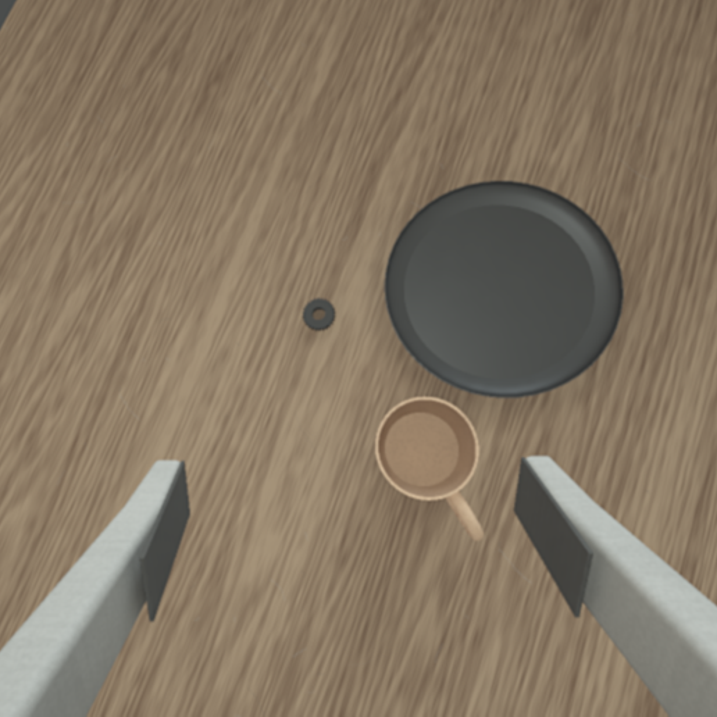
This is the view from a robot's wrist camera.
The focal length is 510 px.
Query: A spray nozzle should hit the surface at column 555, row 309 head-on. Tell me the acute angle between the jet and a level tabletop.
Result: 90 deg
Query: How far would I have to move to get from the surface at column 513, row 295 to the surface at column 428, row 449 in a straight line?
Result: 16.3 cm
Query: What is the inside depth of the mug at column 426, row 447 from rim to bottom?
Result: 6.6 cm
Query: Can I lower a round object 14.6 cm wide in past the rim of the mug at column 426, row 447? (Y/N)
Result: N
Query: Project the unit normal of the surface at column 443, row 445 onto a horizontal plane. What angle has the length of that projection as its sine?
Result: 0 deg
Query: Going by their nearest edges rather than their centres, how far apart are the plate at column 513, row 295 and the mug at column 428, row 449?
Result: 2.5 cm
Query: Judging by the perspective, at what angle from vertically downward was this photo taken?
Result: 12 deg
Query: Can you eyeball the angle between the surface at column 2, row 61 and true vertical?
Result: 90 deg
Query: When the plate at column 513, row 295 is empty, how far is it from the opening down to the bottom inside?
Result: 1.3 cm
